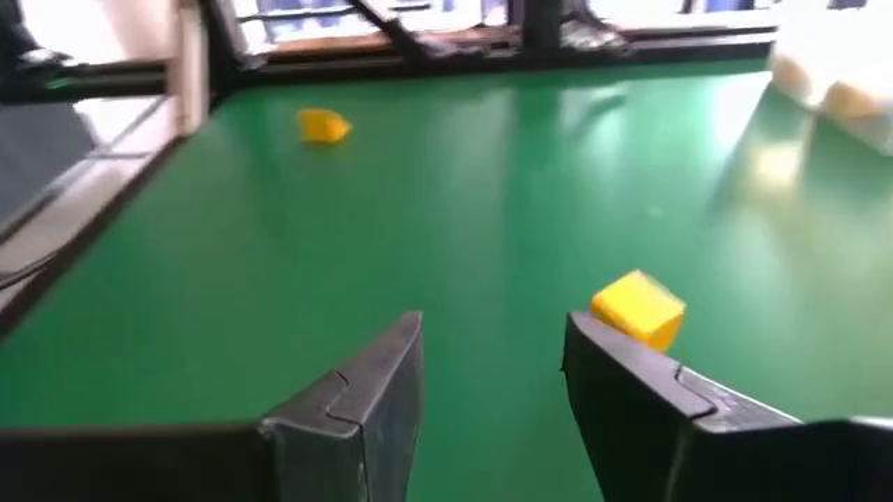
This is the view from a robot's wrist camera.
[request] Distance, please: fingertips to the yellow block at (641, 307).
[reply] roughly 11.3 centimetres
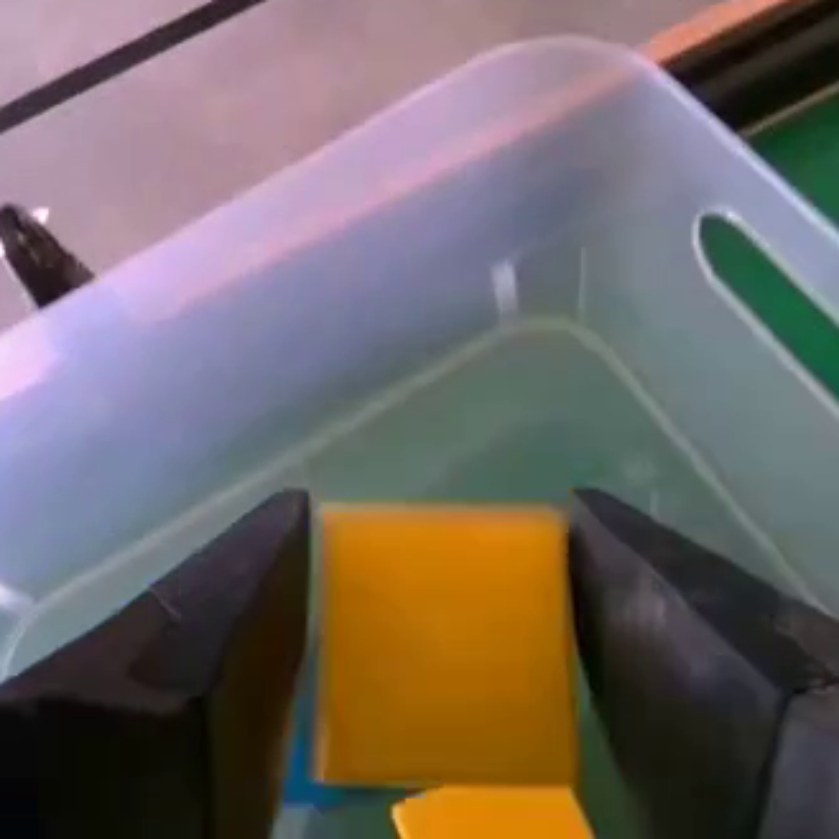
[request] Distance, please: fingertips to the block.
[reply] roughly 2.0 centimetres
